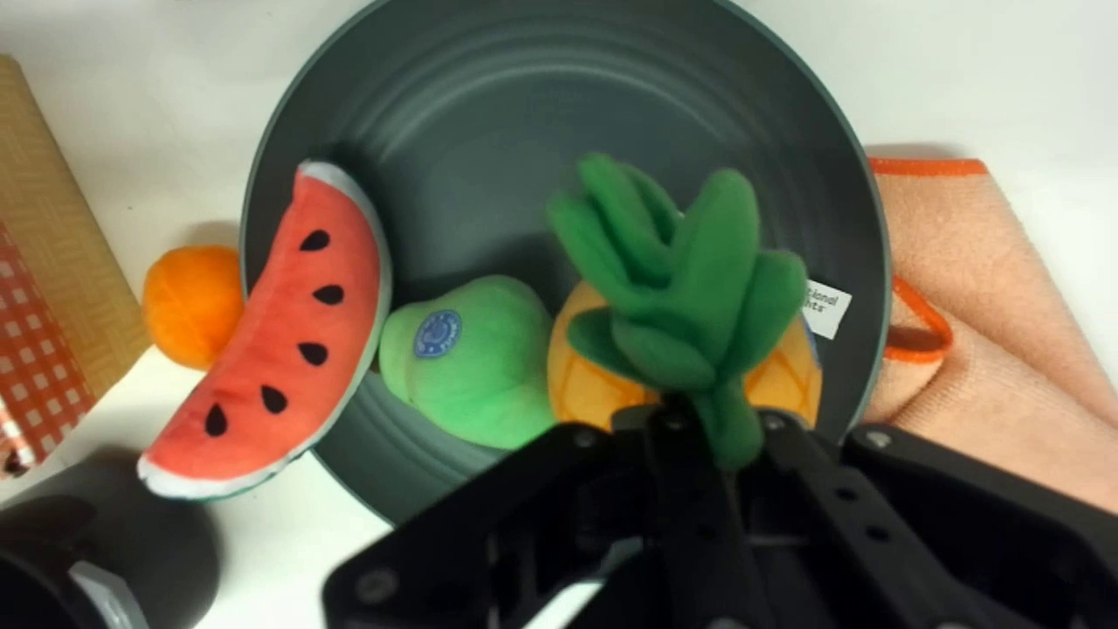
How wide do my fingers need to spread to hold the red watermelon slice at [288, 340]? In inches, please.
1.9 in
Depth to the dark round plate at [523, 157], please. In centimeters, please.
25.4 cm
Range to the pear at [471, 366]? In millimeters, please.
225 mm
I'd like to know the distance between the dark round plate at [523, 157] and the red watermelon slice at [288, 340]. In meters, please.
0.113 m
